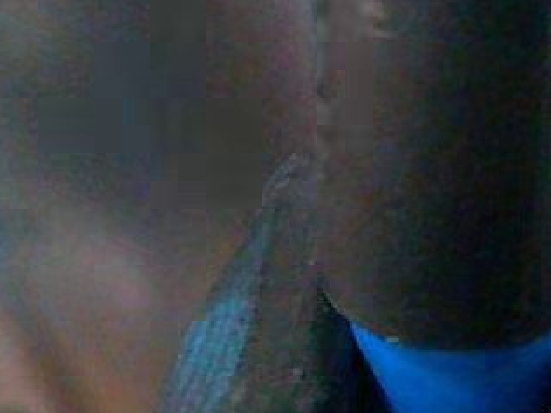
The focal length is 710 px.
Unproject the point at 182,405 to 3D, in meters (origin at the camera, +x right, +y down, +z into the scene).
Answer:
(-0.007, 0.016, 0.062)

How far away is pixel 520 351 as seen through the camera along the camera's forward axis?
58mm

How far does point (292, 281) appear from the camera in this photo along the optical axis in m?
0.065

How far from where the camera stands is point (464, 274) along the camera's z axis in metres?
0.054

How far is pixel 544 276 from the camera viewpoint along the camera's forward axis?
5.5 centimetres

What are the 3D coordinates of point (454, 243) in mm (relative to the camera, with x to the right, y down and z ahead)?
(14, 3, 53)

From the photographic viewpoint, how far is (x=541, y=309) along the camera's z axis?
0.056 m

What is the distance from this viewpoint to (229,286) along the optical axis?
0.224ft

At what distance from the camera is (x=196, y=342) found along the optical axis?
2.58 inches

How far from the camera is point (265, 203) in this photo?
0.246 ft

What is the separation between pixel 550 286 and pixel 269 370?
0.024 metres

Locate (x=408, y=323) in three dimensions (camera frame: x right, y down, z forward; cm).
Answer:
(1.1, 0.9, 5.7)

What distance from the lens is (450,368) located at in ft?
0.192
